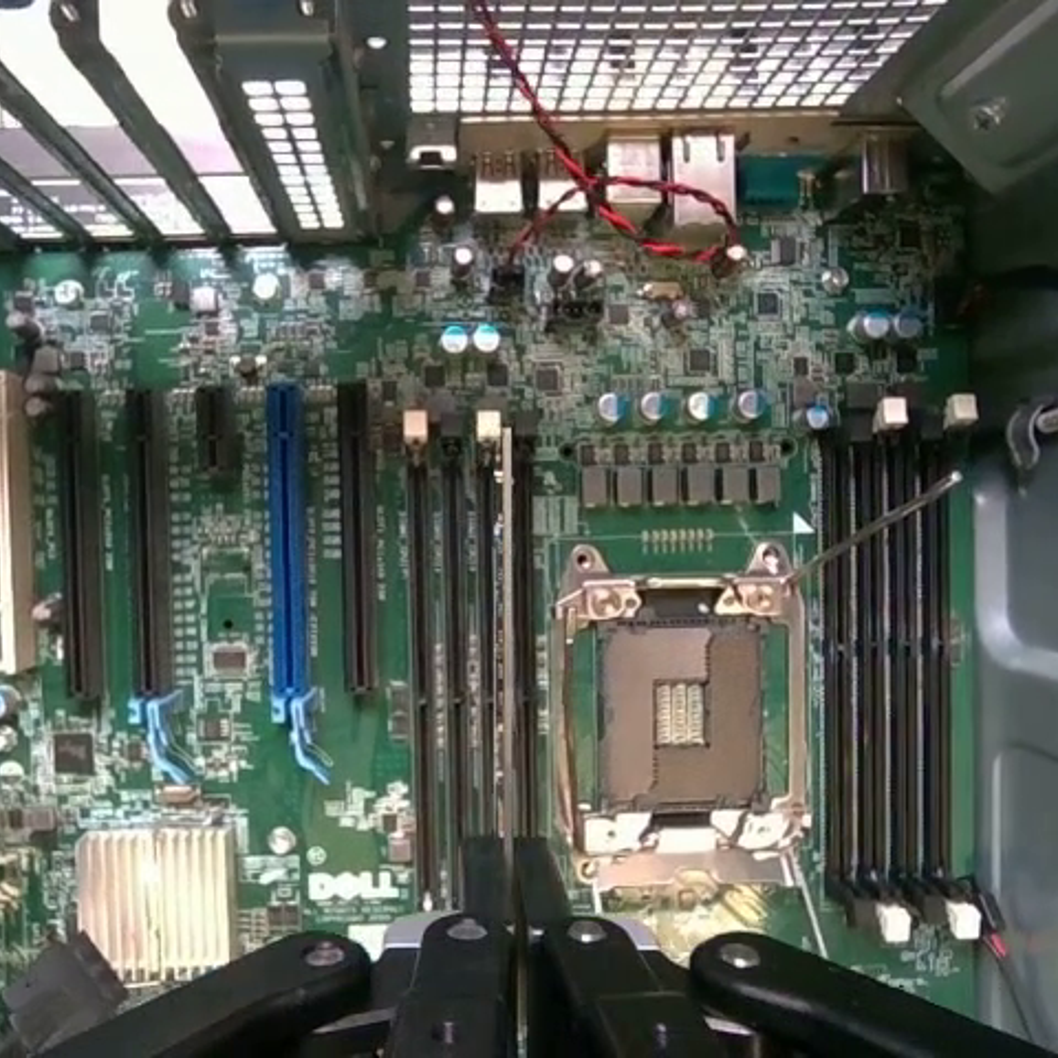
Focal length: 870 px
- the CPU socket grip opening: 77 millimetres
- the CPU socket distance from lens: 261 millimetres
